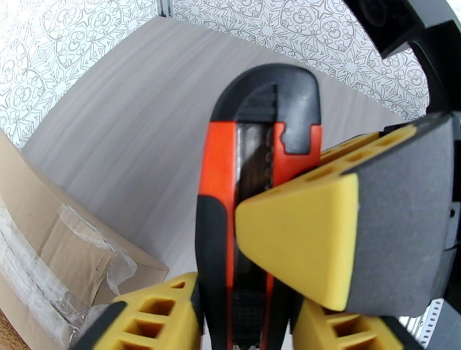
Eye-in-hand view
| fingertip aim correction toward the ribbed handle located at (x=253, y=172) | 0in to the right, then 2in up |
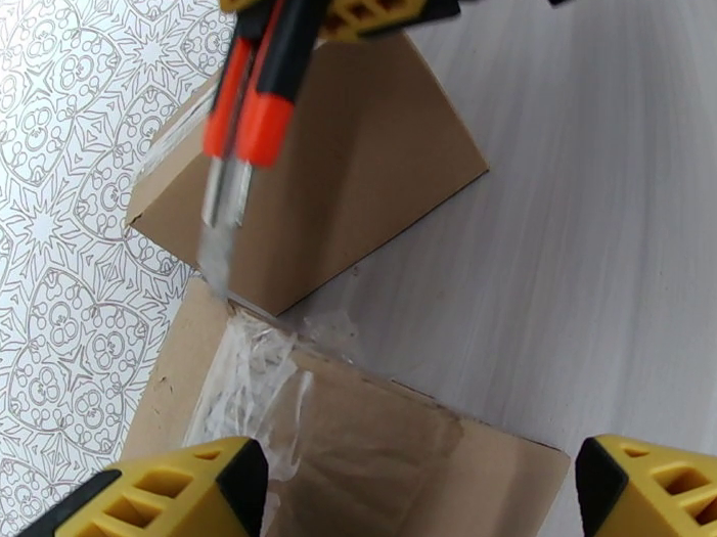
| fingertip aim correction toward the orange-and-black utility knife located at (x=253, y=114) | 2in to the left, then 3in up |
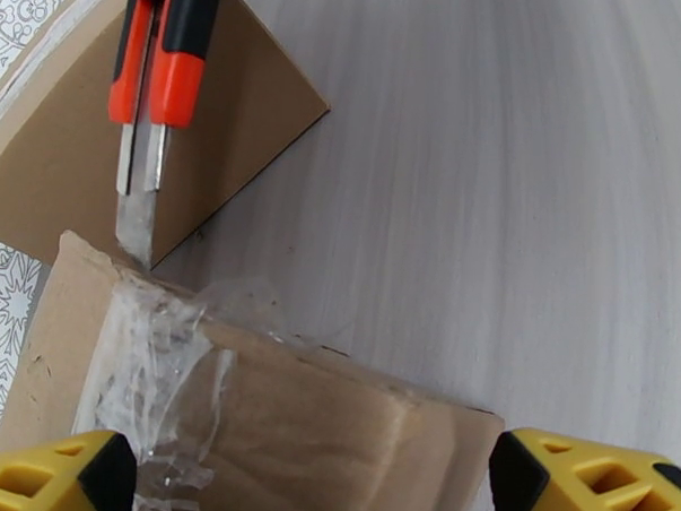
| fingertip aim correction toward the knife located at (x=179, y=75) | 1in to the left, then 3in up |
